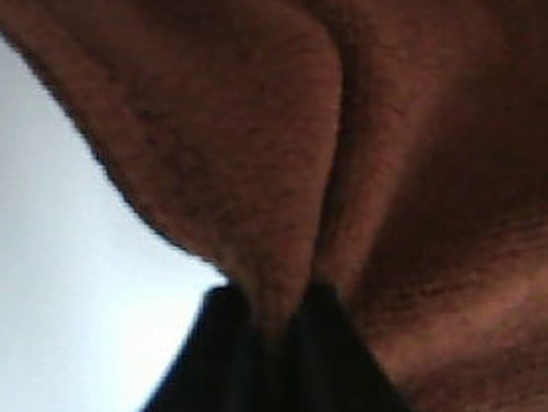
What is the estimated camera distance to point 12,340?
195 mm

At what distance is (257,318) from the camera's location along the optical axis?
4.21 inches

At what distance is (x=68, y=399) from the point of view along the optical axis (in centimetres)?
20.5

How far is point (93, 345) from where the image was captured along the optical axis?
0.202 m

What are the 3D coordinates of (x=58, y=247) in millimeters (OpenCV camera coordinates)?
(-42, 8, 190)

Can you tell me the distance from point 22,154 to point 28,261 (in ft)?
0.073

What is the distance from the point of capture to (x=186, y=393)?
92 mm

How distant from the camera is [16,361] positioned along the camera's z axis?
0.198 m

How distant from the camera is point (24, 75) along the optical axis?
0.173m

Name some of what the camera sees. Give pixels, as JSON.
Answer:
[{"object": "cloth", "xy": [426, 24]}]

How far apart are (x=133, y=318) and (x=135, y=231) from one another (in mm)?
20

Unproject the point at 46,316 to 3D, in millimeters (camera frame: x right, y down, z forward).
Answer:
(-45, 22, 195)

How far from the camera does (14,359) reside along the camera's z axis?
198mm
